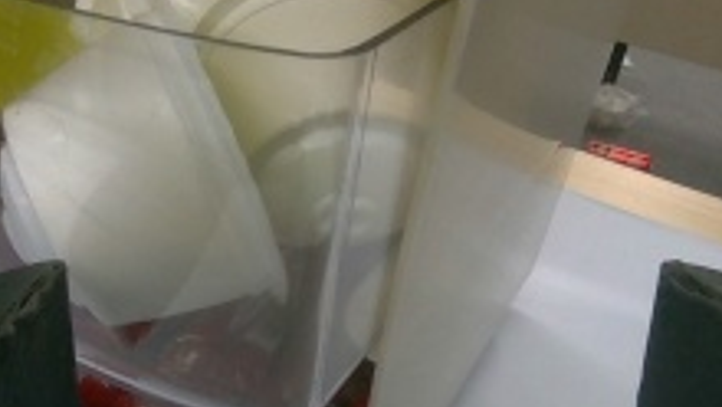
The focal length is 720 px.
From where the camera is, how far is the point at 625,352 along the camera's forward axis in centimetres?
27.9

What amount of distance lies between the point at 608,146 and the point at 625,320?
64.97 inches

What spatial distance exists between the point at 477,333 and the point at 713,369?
0.428ft

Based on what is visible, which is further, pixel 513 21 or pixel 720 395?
pixel 513 21

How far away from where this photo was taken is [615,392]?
26.2 centimetres

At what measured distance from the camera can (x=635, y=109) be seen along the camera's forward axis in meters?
2.034

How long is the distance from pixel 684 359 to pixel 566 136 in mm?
131

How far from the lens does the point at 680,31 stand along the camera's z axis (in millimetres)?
1516

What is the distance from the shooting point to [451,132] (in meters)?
0.100

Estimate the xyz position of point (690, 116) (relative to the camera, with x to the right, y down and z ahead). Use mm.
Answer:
(920, -241, 2117)

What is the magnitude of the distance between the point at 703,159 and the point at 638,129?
0.182m

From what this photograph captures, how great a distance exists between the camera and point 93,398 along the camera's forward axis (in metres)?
0.155

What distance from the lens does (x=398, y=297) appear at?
11.2cm

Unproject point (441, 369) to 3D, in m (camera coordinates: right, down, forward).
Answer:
(0.019, 0.041, 0.176)

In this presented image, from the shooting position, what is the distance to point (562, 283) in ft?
1.013

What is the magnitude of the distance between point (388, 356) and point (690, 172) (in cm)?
192.5

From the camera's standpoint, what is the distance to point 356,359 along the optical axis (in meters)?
0.119

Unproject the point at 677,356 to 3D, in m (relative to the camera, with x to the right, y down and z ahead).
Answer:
(0.038, 0.019, 0.089)
